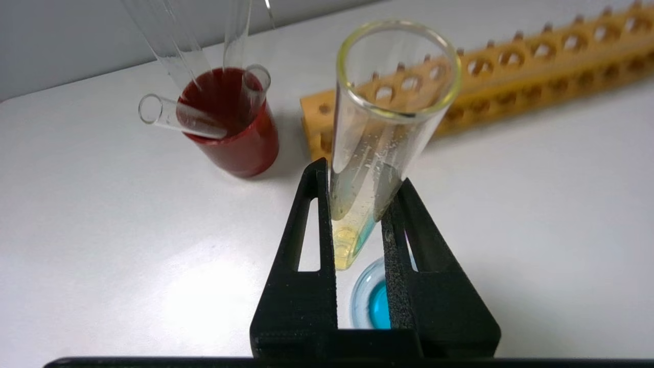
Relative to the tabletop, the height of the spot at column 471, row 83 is 9 cm.
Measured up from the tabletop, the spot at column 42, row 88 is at 0 cm.
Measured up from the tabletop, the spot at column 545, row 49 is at 8 cm.
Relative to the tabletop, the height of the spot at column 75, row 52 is 4 cm.
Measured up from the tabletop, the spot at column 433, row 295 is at 25 cm.
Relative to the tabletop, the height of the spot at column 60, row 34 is 7 cm.
